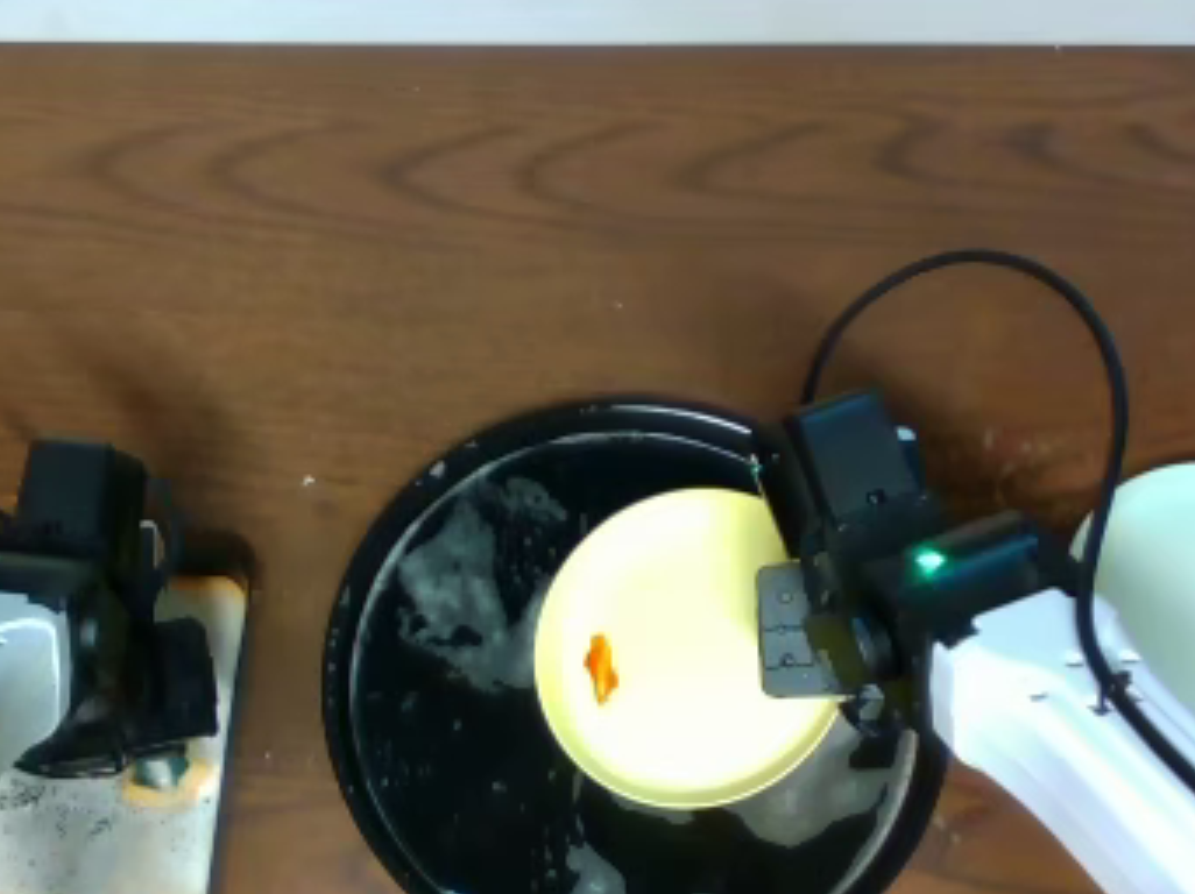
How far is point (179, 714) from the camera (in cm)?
82.5
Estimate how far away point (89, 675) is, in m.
0.678
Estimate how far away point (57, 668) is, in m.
0.633
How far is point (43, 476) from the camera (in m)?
0.731
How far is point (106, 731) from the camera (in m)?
0.788
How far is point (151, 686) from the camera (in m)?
0.803
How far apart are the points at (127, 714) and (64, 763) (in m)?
0.067
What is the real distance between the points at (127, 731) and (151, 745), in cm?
2.3
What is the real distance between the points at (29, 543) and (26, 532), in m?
0.005
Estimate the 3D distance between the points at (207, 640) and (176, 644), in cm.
1.6
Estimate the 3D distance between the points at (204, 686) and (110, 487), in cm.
12.8
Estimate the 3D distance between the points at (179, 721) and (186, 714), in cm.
0.5
